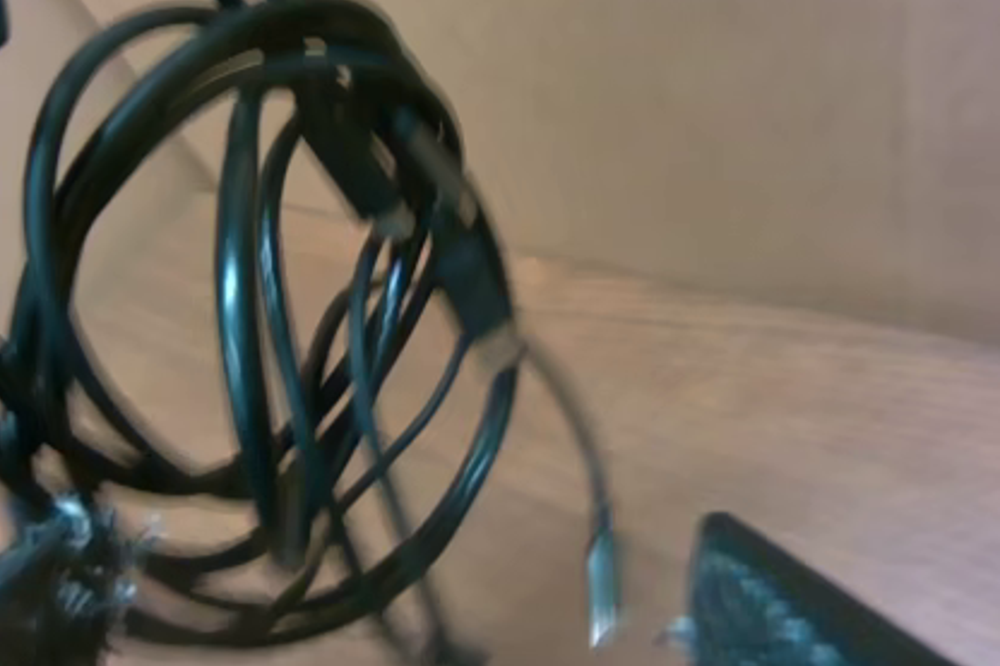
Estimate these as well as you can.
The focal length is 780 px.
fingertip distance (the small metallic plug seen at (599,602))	32.9cm
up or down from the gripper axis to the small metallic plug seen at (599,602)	down
